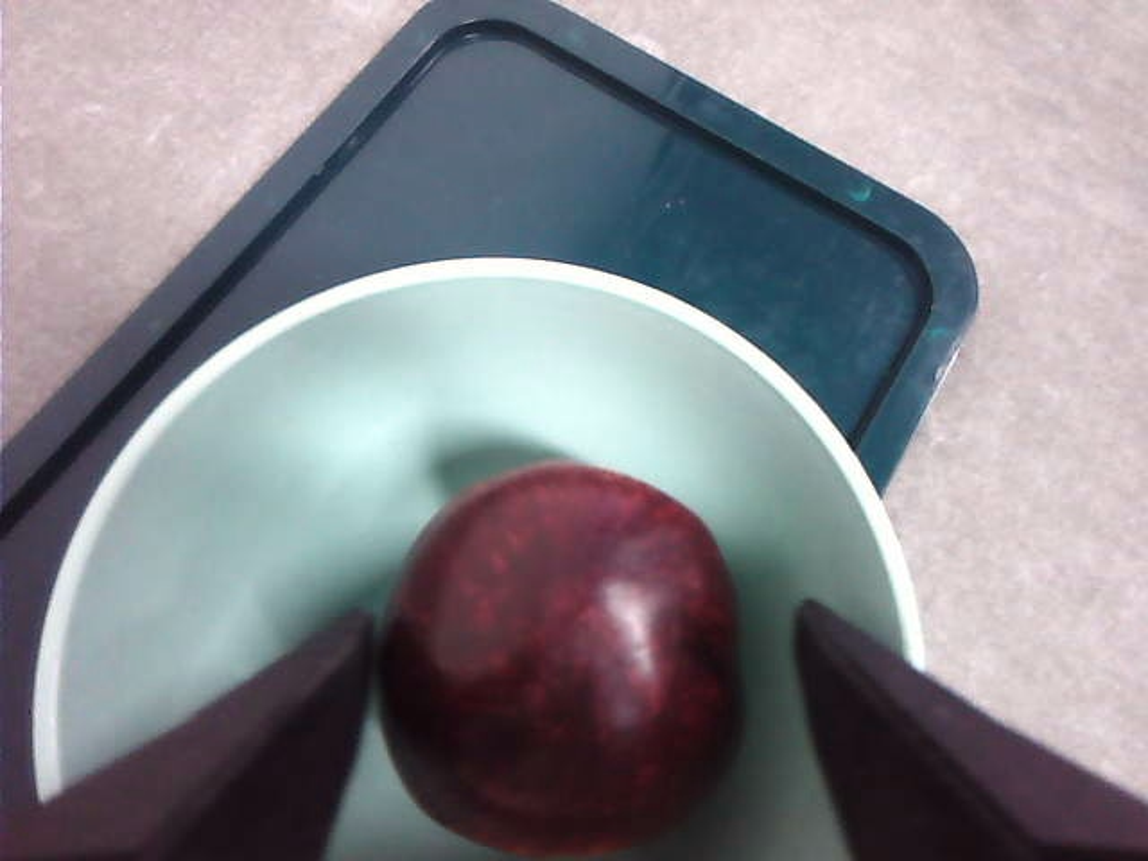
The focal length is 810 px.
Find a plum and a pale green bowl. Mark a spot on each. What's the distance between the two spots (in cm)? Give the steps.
Plum: at (558, 671), depth ≈ 10.5 cm
Pale green bowl: at (235, 467), depth ≈ 14.1 cm
Gap in the image plane ≈ 6.2 cm
Depth gap = 14.1 - 10.5 = 3.6 cm
Distance = sqrt(gap in the image plane^2 + depth gap^2) = sqrt(6.2^2 + 3.6^2) = 7.2 cm
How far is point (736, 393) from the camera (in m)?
0.136
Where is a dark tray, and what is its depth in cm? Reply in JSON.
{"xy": [537, 164], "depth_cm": 21.1}
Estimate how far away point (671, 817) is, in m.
0.111
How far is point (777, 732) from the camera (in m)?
0.133
